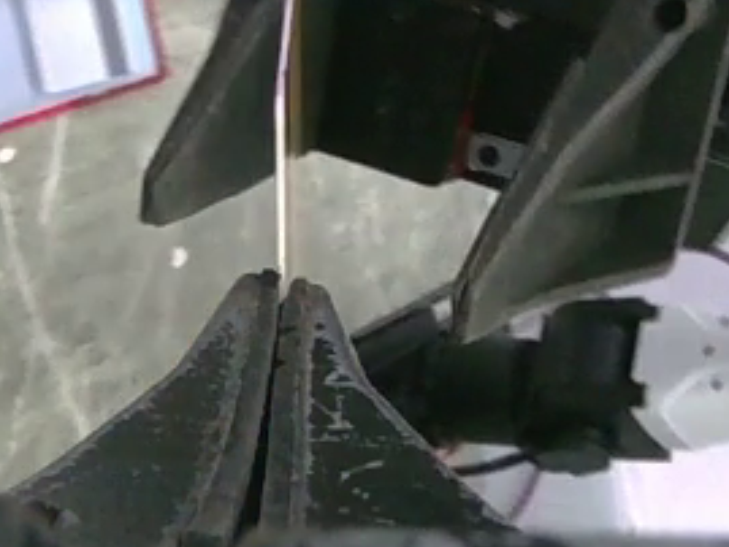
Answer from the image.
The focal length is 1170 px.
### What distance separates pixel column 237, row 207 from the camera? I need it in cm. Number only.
56.9

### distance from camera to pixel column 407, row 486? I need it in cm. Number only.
8.5

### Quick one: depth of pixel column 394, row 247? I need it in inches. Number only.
27.2

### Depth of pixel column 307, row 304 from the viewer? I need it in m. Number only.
0.133

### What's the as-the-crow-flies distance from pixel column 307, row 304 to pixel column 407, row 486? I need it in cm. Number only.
5.0

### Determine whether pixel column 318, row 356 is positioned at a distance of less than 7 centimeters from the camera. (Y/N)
N

